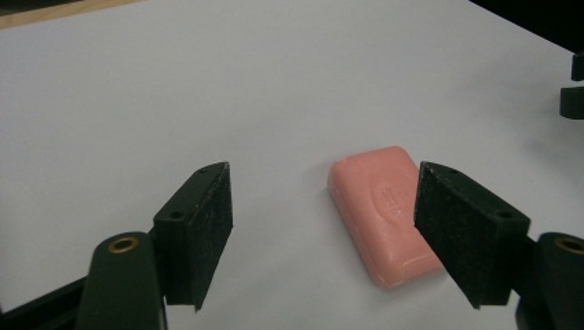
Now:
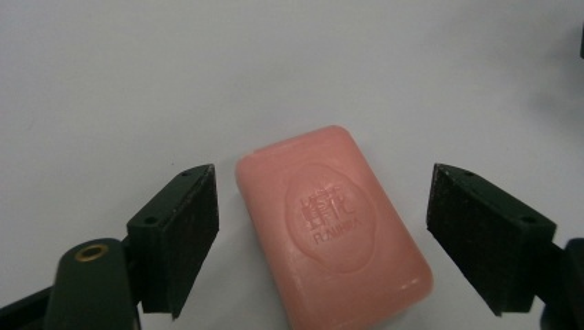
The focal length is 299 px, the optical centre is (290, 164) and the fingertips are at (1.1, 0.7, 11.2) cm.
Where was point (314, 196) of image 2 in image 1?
[389, 187]
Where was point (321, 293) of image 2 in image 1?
[399, 244]
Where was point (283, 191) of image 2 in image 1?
[368, 183]
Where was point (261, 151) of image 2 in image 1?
[350, 158]
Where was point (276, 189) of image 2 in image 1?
[363, 181]
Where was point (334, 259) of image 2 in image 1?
[405, 225]
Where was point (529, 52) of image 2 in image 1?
[523, 110]
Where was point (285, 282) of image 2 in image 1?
[375, 237]
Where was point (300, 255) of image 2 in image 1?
[384, 220]
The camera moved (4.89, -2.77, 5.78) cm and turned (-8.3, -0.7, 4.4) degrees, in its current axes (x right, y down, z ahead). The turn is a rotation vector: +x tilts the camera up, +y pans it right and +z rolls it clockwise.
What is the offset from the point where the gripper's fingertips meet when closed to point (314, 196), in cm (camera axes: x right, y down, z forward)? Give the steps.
Same point in image 1: (389, 187)
Lens distortion: small
Corrected for the turn = (389, 187) rotated by (8.3, 0.7, -4.4) degrees = (393, 136)
Parallax in x = 393 - 314 = 79 px
Pixels from centre = 393 - 290 = 103 px
Depth = (focal length * move right - pixels from centre * move ahead) / parallax = (299 * 4.89 - 103 * 5.78) / 79 = (1462.11 - 595.34) / 79 = 866.77 / 79 = 11.0 cm
Right of the camera = (x - centre x) * depth / focal length = (314 - 290) * 11.0 / 299 = 0.9 cm
Down from the camera = (y - centre y) * depth / focal length = (196 - 164) * 11.0 / 299 = 1.2 cm
From the fingertips = (right, down, depth) - fingertips = (0.9, 1.2, 11.0) - (1.1, 0.7, 11.2) = (-0.2, 0.5, -0.2) cm
Between the fingers? yes
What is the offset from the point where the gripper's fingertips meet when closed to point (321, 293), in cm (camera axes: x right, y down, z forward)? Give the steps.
Same point in image 1: (399, 244)
Lens distortion: small
Corrected for the turn = (399, 244) rotated by (8.3, 0.7, -4.4) degrees = (404, 191)
Parallax in y = 191 - 293 = -102 px
Pixels from centre = 191 - 164 = 27 px
Depth = (focal length * move down - pixels from centre * move ahead) / parallax = (299 * (-2.77) - 27 * 5.78) / (-102) = (-828.23 - 156.06) / (-102) = -984.29 / (-102) = 9.6 cm
Right of the camera = (x - centre x) * depth / focal length = (321 - 290) * 9.6 / 299 = 1.0 cm
Down from the camera = (y - centre y) * depth / focal length = (293 - 164) * 9.6 / 299 = 4.1 cm
From the fingertips = (right, down, depth) - fingertips = (1.0, 4.1, 9.6) - (1.1, 0.7, 11.2) = (-0.1, 3.4, -1.6) cm
Between the fingers? no
